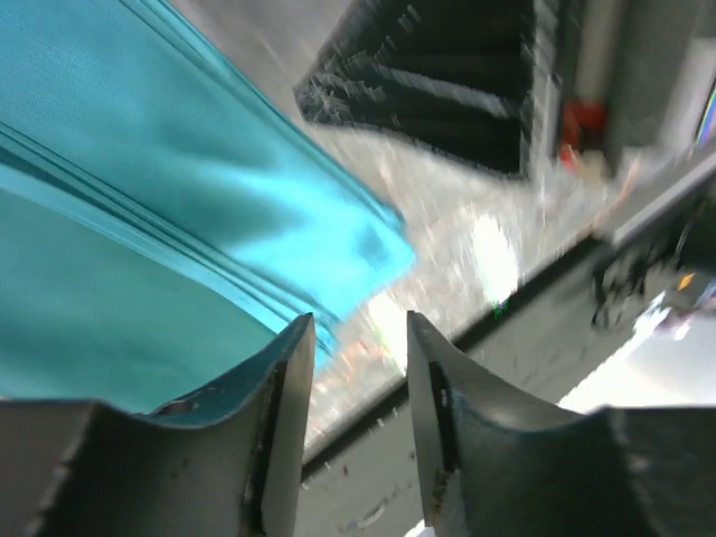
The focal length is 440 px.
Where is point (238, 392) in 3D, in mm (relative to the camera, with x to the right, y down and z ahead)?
(-24, 23, 84)

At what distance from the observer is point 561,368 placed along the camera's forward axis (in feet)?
1.143

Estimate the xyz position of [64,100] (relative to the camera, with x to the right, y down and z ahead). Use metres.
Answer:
(-0.105, -0.059, 0.151)

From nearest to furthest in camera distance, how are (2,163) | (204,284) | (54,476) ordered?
(54,476), (2,163), (204,284)

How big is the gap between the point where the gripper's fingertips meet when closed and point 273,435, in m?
0.070

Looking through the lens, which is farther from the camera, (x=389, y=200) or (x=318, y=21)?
(x=389, y=200)

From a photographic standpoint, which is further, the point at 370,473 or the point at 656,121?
the point at 370,473

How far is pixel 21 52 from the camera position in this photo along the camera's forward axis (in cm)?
14.2

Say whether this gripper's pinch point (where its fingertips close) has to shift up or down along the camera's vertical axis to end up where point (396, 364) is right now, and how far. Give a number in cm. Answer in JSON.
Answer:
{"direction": "down", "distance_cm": 3.9}

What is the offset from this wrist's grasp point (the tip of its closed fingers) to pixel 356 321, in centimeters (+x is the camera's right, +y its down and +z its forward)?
(-0.3, 1.0, 9.4)

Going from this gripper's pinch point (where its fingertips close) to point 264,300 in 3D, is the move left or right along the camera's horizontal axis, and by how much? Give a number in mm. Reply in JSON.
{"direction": "left", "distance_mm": 47}

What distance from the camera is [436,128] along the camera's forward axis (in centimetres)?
13.0

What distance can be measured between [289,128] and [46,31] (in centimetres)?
8.7

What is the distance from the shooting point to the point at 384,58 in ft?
0.406

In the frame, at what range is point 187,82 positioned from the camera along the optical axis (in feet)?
0.544

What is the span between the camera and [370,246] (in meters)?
0.229

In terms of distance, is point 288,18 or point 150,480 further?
point 288,18

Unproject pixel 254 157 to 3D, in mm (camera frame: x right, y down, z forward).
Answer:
(-47, -48, 187)

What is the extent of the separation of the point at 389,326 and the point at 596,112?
17.2 cm

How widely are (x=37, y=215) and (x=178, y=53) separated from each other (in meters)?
0.079

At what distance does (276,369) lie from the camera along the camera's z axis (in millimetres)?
96

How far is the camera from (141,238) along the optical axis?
17.8 cm

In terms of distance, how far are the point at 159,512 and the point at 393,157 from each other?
0.629 ft

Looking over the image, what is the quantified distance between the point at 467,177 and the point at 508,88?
0.429ft

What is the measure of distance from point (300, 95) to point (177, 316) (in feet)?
0.366

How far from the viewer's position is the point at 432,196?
0.771ft

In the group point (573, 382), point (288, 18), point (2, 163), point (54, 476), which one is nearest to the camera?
point (54, 476)
